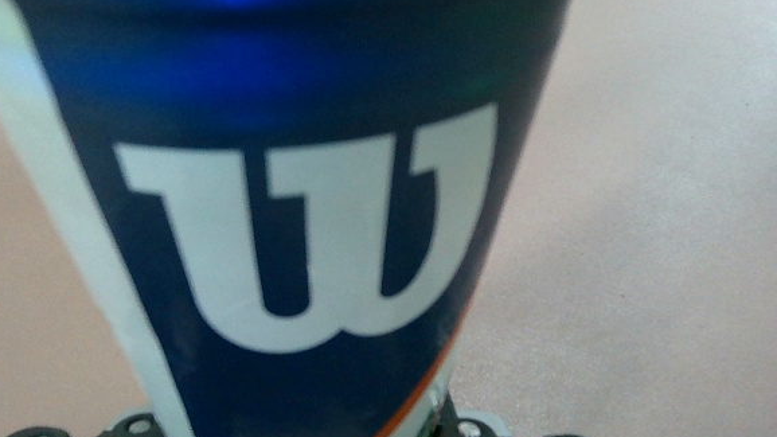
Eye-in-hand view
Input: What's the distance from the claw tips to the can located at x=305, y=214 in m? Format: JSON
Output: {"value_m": 0.112}
